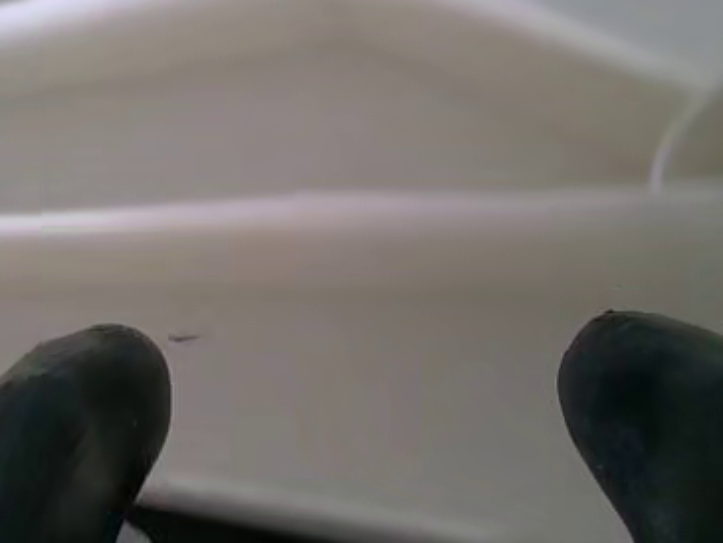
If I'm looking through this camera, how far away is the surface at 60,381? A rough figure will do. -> The camera is 0.07 metres from the surface at 60,381.
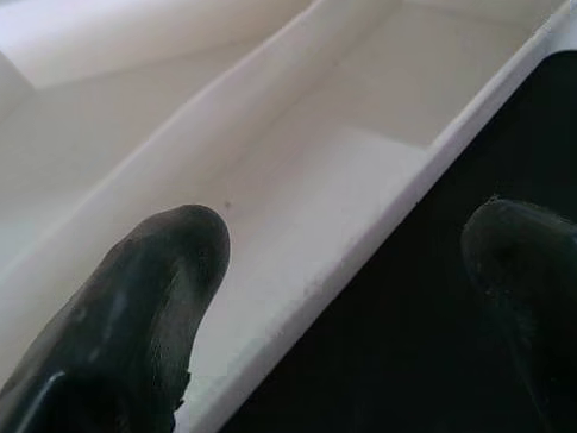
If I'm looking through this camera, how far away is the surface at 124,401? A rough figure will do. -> The camera is 0.06 metres from the surface at 124,401.
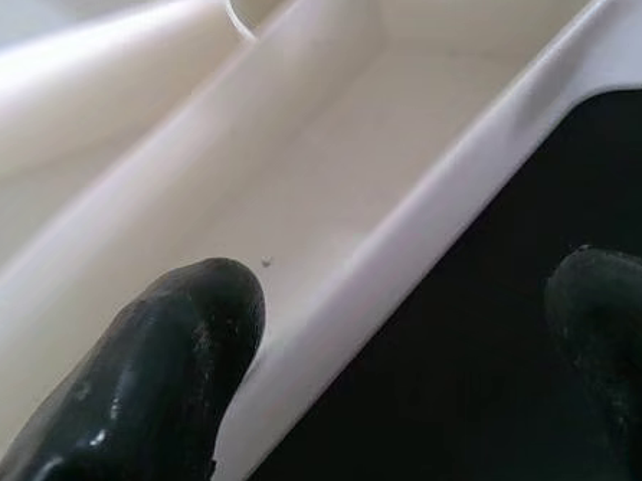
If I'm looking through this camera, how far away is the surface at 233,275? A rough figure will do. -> The camera is 0.09 metres from the surface at 233,275.
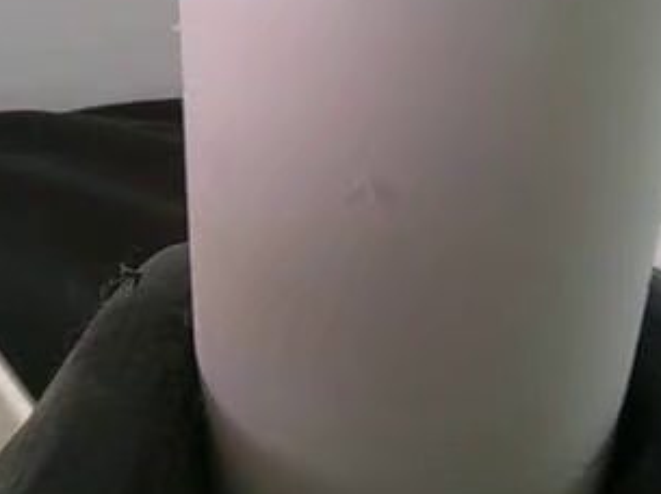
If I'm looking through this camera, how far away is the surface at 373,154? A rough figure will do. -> The camera is 0.06 metres from the surface at 373,154.
